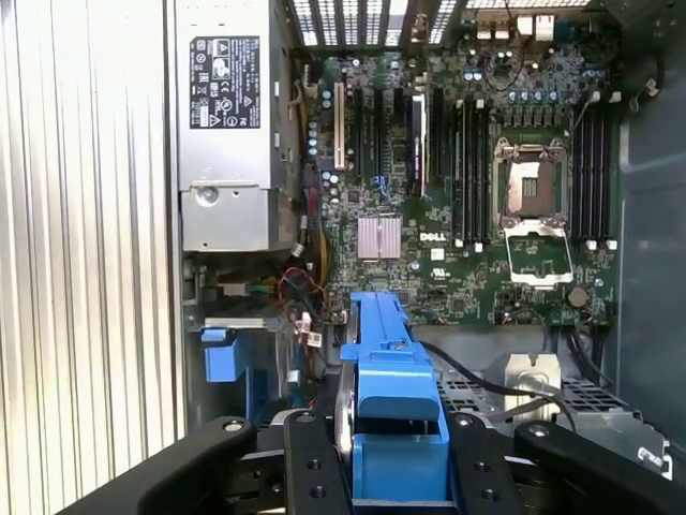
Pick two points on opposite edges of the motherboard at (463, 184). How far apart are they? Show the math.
True size ≈ 29.3 cm
Edges: (463, 41), (463, 323)
Apparent size = 323 − 41 = 282 px
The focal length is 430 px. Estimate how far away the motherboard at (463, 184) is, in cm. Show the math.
Distance from the camera = focal length × true size ÷ apparent size = 430 × 29.3 ÷ 282 = 44.7 cm
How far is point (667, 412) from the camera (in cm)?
37.2
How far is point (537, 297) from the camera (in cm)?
44.9
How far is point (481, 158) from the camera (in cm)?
43.7
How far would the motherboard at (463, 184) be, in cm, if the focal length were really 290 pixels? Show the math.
Distance from the camera = focal length × true size ÷ apparent size = 290 × 29.3 ÷ 282 = 30.1 cm
